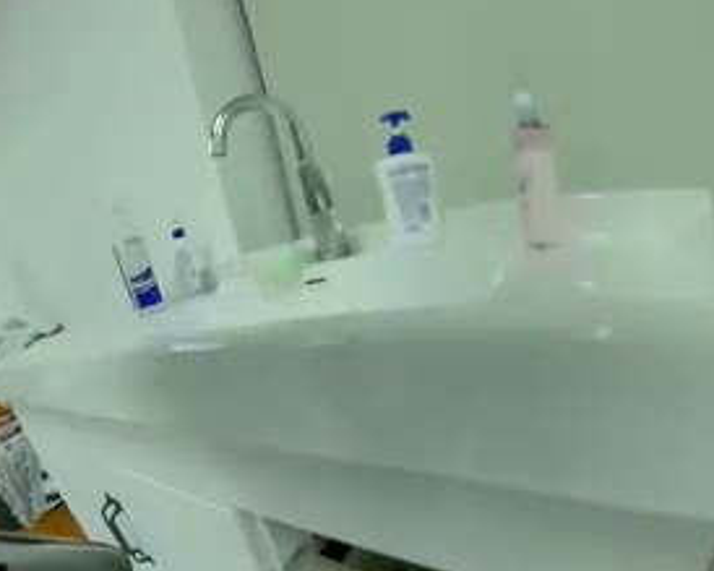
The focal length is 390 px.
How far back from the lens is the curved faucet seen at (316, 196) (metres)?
About 0.596 m.

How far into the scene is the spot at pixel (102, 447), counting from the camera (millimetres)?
About 348 mm.

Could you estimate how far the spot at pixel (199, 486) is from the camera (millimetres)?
About 262 mm.

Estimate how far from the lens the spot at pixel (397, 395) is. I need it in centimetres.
About 10.9 cm.

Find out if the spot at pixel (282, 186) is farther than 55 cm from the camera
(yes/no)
Yes.

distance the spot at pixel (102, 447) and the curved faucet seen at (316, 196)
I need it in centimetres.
About 43.6 cm.

